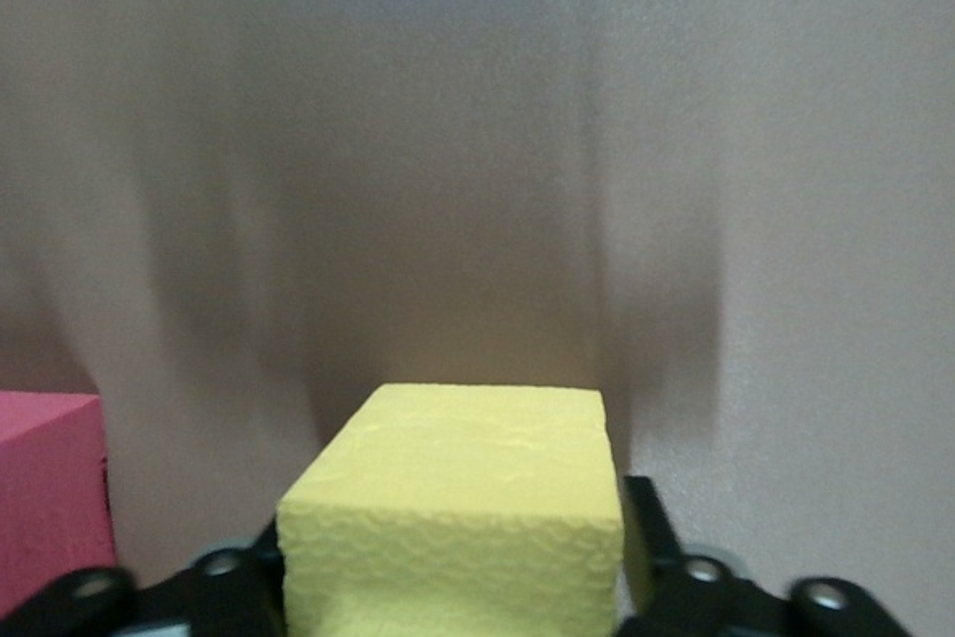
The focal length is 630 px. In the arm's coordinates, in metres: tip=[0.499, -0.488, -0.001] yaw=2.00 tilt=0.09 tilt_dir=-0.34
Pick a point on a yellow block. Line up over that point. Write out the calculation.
Yellow block: pixel (452, 531)
Going straight down, the gripper lands at: (483, 509)
Error right in the image ≈ 0.003 m
Error up in the image ≈ 0.031 m (measured parallel to the ground, though from here the point appears below the landing spot)
Image right, in the arm's axes = (cos(yaw), sin(yaw)) = (cos(2.00), sin(2.00)) = (-0.416, 0.909)
Image up, in the arm's axes = (-sin(yaw), cos(yaw)) = (-0.909, -0.416)
Move = error right × image right + error up × image up = 0.003 × (-0.416, 0.909) + 0.031 × (-0.909, -0.416) = (-0.029, -0.010) m
Target = tip + move = (0.499, -0.488) + (-0.029, -0.010) = (0.470, -0.498) m
Length of the move = √((-0.029)² + (-0.010)²) = 0.031 m
Lined up before moving (within 0.02 m)? 0.031 ≥ 0.02, so no
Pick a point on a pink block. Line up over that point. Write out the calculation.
Pink block: pixel (55, 518)
Going straight down, the gripper lands at: (483, 509)
Error right in the image ≈ -0.108 m
Error up in the image ≈ 0.007 m
Image right, in the arm's axes = (cos(yaw), sin(yaw)) = (cos(2.00), sin(2.00)) = (-0.416, 0.909)
Image up, in the arm's axes = (-sin(yaw), cos(yaw)) = (-0.909, -0.416)
Move = error right × image right + error up × image up = -0.108 × (-0.416, 0.909) + 0.007 × (-0.909, -0.416) = (0.039, -0.101) m
Target = tip + move = (0.499, -0.488) + (0.039, -0.101) = (0.538, -0.589) m
Length of the move = √(0.039² + (-0.101)²) = 0.108 m
Lined up before moving (within 0.02 m)? 0.108 ≥ 0.02, so no
